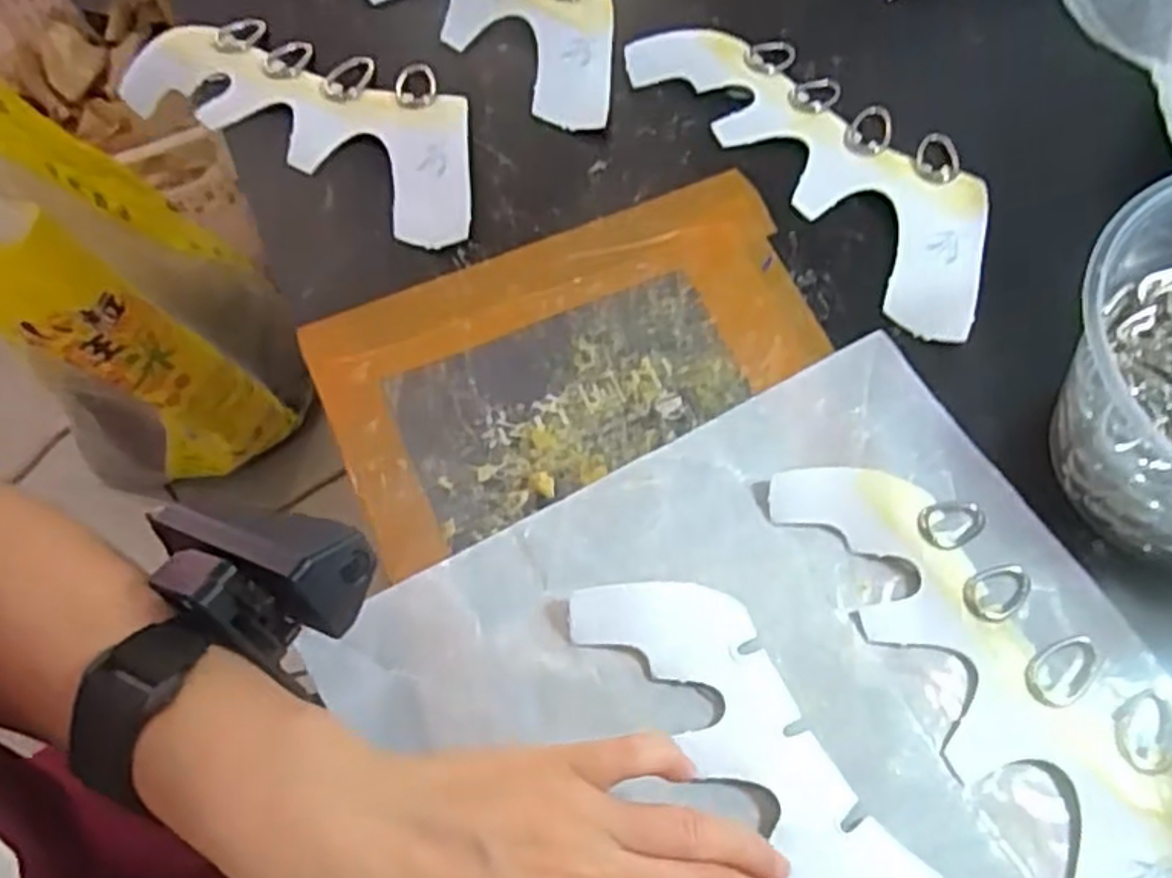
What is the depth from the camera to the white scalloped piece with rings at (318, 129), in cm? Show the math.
Edges: (133, 58), (472, 222)
True span across the view: about 18.6 cm
Span in the image = sqrt((472 - 133)^2 + (222 - 58)^2) = 377 px
Focal length: about 870 px
Distance = focal length * true span / span in the image = 870 * 18.6 / 377 = 42.9 cm
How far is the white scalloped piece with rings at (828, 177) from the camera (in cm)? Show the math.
Edges: (636, 40), (967, 340)
True span across the view: about 21.3 cm
Span in the image = sqrt((967 - 636)^2 + (340 - 40)^2) = 447 px
Distance = focal length * true span / span in the image = 870 * 21.3 / 447 = 41.5 cm
